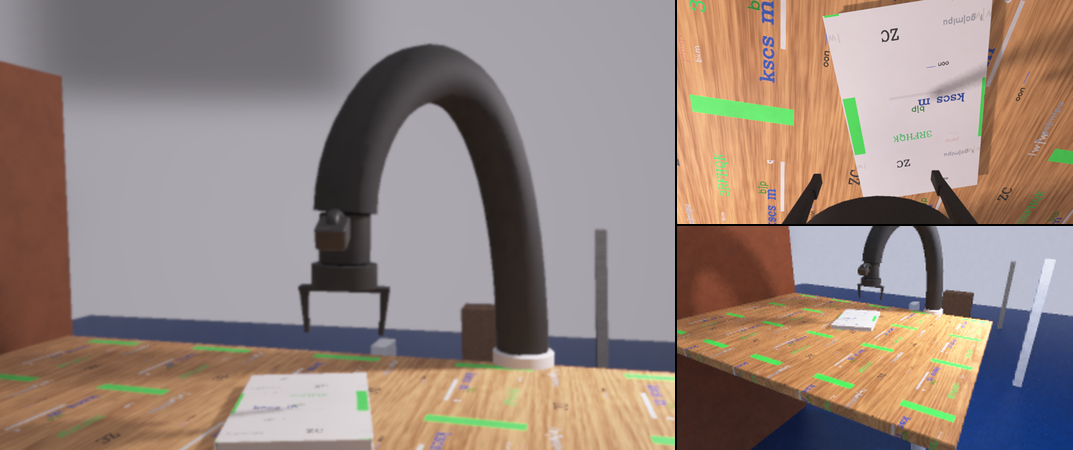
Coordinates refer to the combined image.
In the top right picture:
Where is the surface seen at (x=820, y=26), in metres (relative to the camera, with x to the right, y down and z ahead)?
(-0.056, -0.088, 0.188)

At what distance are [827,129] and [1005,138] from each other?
24.0 cm

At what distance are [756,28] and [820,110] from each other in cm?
10.5

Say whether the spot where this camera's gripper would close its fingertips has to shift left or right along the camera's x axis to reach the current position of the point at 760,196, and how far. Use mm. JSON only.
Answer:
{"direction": "left", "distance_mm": 168}

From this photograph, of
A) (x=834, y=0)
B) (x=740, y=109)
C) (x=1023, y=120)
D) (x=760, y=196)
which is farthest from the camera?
(x=760, y=196)

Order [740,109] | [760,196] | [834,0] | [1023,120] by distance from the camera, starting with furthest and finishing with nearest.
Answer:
[760,196] > [1023,120] > [740,109] > [834,0]

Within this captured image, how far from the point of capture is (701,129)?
0.222m

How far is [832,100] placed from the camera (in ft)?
0.713

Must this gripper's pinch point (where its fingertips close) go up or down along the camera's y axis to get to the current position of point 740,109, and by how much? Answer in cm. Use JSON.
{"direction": "up", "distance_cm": 5.4}

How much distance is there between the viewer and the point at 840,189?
26.8 centimetres

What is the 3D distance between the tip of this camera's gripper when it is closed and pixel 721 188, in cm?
25.1

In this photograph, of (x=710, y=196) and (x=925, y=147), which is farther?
(x=710, y=196)

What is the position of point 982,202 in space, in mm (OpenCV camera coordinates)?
(172, 144, 292)

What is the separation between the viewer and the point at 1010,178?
0.908 ft

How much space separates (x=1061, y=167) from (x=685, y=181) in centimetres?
53.7

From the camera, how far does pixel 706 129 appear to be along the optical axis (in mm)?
223

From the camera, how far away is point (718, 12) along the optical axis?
179 mm

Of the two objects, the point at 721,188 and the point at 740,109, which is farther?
the point at 721,188

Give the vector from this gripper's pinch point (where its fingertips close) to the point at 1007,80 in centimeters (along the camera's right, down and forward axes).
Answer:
(15.7, -8.8, 7.7)

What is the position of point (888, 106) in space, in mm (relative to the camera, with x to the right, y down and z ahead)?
(15, -6, 207)

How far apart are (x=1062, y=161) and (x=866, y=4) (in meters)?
0.348

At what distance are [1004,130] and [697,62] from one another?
0.374 m

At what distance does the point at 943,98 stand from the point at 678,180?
361mm

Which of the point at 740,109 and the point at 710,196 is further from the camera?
the point at 710,196

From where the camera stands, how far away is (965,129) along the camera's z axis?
22.3 centimetres

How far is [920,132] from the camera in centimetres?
22.2

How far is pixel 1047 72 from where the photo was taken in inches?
8.59
